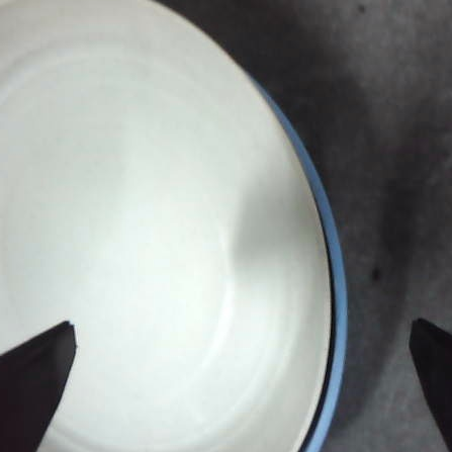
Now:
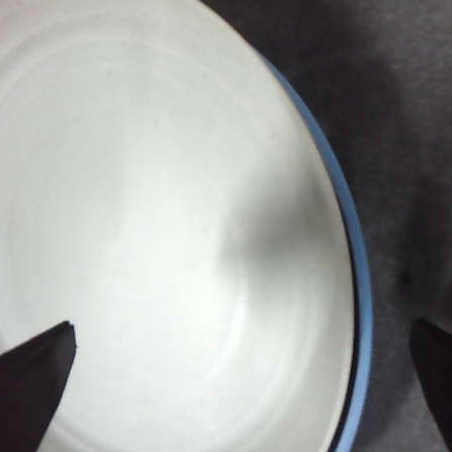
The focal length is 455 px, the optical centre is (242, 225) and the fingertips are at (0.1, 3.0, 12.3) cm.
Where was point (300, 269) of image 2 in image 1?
[283, 266]
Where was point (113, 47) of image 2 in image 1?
[109, 63]
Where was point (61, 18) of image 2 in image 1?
[59, 36]
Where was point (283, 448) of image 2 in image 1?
[268, 434]
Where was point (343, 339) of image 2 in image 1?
[321, 329]
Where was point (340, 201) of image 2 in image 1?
[317, 204]
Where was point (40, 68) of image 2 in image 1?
[37, 82]
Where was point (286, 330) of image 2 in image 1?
[271, 322]
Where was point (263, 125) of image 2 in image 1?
[248, 136]
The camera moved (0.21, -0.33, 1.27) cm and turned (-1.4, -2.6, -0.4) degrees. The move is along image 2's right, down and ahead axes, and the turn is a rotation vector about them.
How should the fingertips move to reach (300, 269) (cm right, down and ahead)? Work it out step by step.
Same point in image 1: (283, 266)
Lens distortion: small
With the camera's turn undone = (283, 266) rotated by (1.4, 2.6, 0.4) degrees = (304, 255)
Shift in y = 255 − 269 = -14 px
Pixels from centre = 255 − 225 = 30 px
Depth = (focal length × move down − pixels from centre × move ahead) ÷ shift = (455 × (-0.33) − 30 × 1.27) ÷ (-14) = (-150.15 − 38.1) ÷ (-14) = -188.25 ÷ (-14) = 13.4 cm
Right of the camera = (x − centre x) × depth ÷ focal length = (300 − 242) × 13.4 ÷ 455 = 1.7 cm
Down from the camera = (y − centre y) × depth ÷ focal length = (269 − 225) × 13.4 ÷ 455 = 1.3 cm
From the fingertips = (right, down, depth) − fingertips = (1.7, 1.3, 13.4) − (0.1, 3.0, 12.3) = (1.6, -1.7, 1.1) cm
Between the fingers? no
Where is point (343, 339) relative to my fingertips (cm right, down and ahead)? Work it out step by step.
Same point in image 1: (321, 329)
Lens distortion: small
With the camera's turn undone = (321, 329) rotated by (1.4, 2.6, 0.4) degrees = (341, 319)
Shift in y = 319 − 339 = -20 px
Pixels from centre = 319 − 225 = 94 px
Depth = (focal length × move down − pixels from centre × move ahead) ÷ shift = (455 × (-0.33) − 94 × 1.27) ÷ (-20) = (-150.15 − 119.38) ÷ (-20) = -269.53 ÷ (-20) = 13.5 cm
Right of the camera = (x − centre x) × depth ÷ focal length = (343 − 242) × 13.5 ÷ 455 = 3.0 cm
Down from the camera = (y − centre y) × depth ÷ focal length = (339 − 225) × 13.5 ÷ 455 = 3.4 cm
From the fingertips = (right, down, depth) − fingertips = (3.0, 3.4, 13.5) − (0.1, 3.0, 12.3) = (2.9, 0.4, 1.2) cm
Between the fingers? maybe
